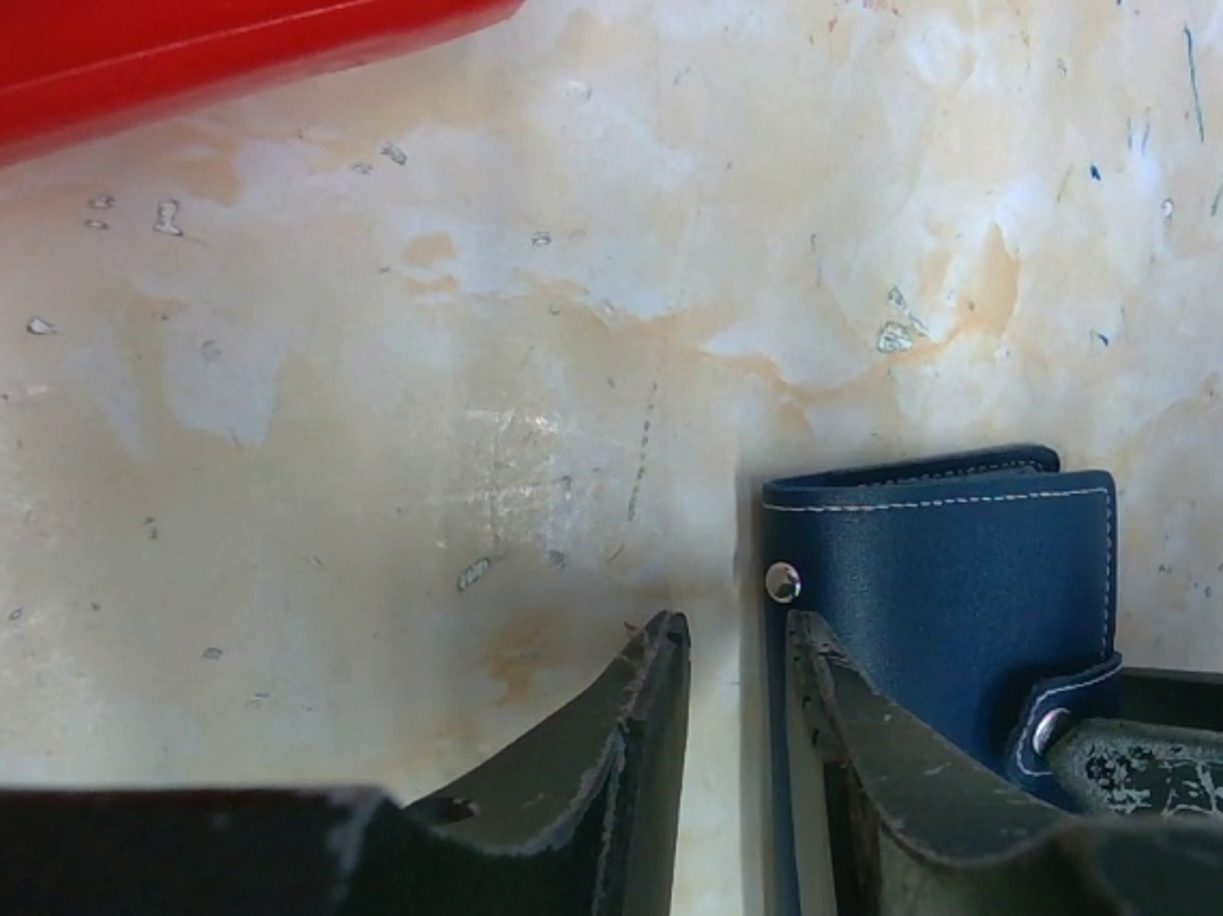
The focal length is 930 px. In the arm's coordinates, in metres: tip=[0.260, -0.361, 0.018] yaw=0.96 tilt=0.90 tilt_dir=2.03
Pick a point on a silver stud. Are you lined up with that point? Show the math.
Silver stud: pixel (779, 578)
Spot straight below the gripper: (702, 624)
Gap right in the picture: about 0.010 m
Gap up in the picture: about 0.008 m
Picture right, in the arm's axes = (cos(yaw), sin(yaw)) = (cos(0.96), sin(0.96)) = (0.574, 0.819)
Picture up, in the arm's axes = (-sin(yaw), cos(yaw)) = (-0.819, 0.574)
Move = gap right * picture right + gap up * picture up = 0.010 * (0.574, 0.819) + 0.008 * (-0.819, 0.574) = (-0.001, 0.013) m
Goal = tip + move = (0.260, -0.361) + (-0.001, 0.013) = (0.259, -0.348) m
Length of the move = sqrt((-0.001)^2 + 0.013^2) = 0.013 m
Lined up (within 0.02 m)? 0.013 < 0.02, so yes
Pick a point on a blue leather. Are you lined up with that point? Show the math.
Blue leather: pixel (951, 552)
Spot straight below the gripper: (702, 624)
Gap right in the picture: about 0.042 m
Gap up in the picture: about 0.011 m
Picture right, in the arm's axes = (cos(yaw), sin(yaw)) = (cos(0.96), sin(0.96)) = (0.574, 0.819)
Picture up, in the arm's axes = (-sin(yaw), cos(yaw)) = (-0.819, 0.574)
Move = gap right * picture right + gap up * picture up = 0.042 * (0.574, 0.819) + 0.011 * (-0.819, 0.574) = (0.015, 0.041) m
Goal = tip + move = (0.260, -0.361) + (0.015, 0.041) = (0.275, -0.320) m
Length of the move = sqrt(0.015^2 + 0.041^2) = 0.044 m
Lined up (within 0.02 m)? 0.044 >= 0.02, so no
